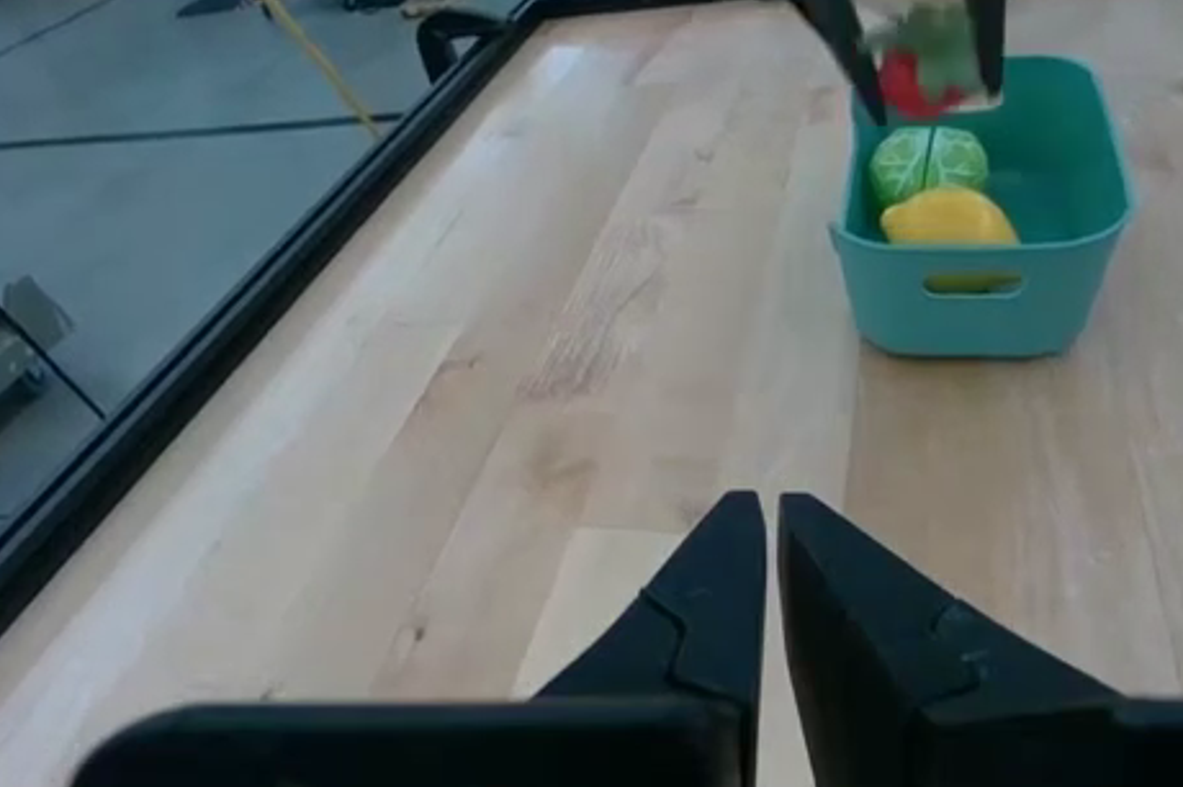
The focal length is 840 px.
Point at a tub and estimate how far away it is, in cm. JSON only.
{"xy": [986, 309], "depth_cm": 30.3}
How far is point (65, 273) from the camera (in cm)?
256.1
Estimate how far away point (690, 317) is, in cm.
38.0
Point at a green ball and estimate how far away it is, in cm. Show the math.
Position in the image: (924, 163)
Endpoints: (871, 171), (982, 150)
Span in pixels = sqrt((982 - 871)^2 + (171 - 150)^2) = 113 px
Actual span: about 5.0 cm
Distance = focal length * actual span / span in pixels = 840 * 5.0 / 113 = 37.2 cm
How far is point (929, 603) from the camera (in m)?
0.073
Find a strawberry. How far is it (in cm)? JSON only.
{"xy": [916, 88], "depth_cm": 26.8}
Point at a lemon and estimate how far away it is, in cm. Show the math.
Position in the image: (950, 219)
Endpoints: (883, 216), (1004, 216)
Span in pixels = 1004 - 883 = 121 px
Actual span: about 4.9 cm
Distance = focal length * actual span / span in pixels = 840 * 4.9 / 121 = 34.0 cm
